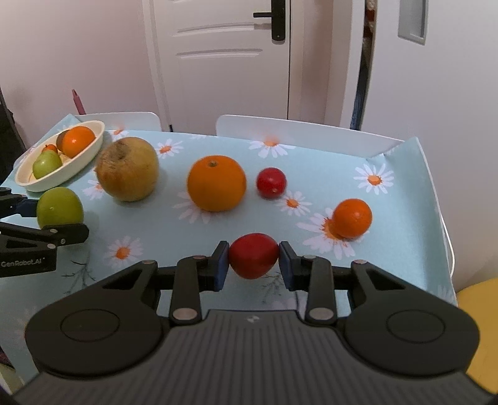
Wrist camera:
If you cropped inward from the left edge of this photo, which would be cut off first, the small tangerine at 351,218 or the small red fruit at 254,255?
The small red fruit.
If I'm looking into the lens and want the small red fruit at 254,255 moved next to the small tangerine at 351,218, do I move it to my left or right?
Left.
